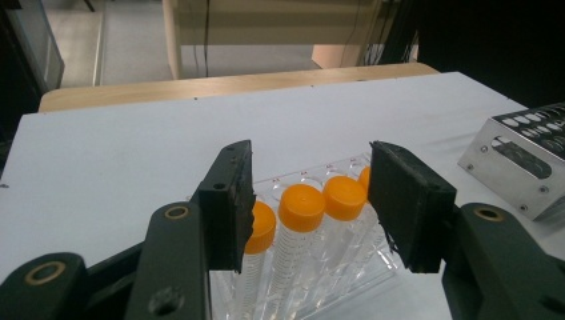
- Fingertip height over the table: 14.8 centimetres
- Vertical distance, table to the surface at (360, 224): 9.5 centimetres
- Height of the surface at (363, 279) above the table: 0.0 centimetres
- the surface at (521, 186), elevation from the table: 2.7 centimetres
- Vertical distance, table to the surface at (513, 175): 3.2 centimetres
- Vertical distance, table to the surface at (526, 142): 7.0 centimetres
